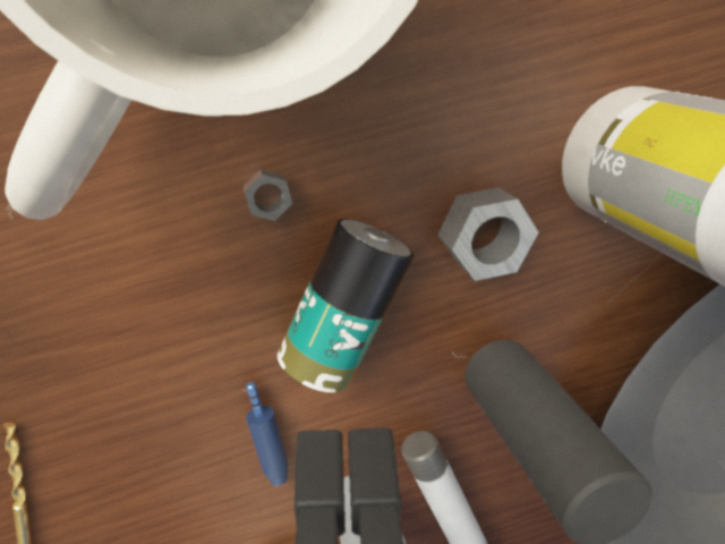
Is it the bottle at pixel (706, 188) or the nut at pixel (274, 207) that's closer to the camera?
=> the bottle
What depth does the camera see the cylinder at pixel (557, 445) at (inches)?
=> 6.7 in
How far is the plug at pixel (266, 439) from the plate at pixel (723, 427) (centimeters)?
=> 20.8 cm
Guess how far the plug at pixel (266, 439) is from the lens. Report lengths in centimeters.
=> 20.1 cm
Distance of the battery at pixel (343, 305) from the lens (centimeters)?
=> 16.8 cm
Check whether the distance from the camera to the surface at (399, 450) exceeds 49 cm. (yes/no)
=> no
